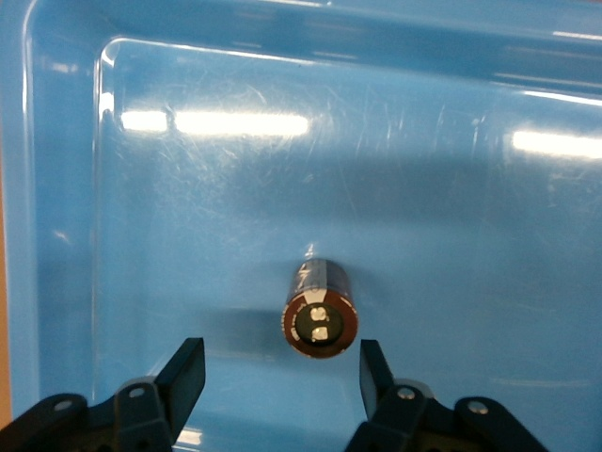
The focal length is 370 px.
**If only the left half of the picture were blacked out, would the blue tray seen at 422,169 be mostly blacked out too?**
no

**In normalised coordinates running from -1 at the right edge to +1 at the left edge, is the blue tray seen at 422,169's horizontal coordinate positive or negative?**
negative

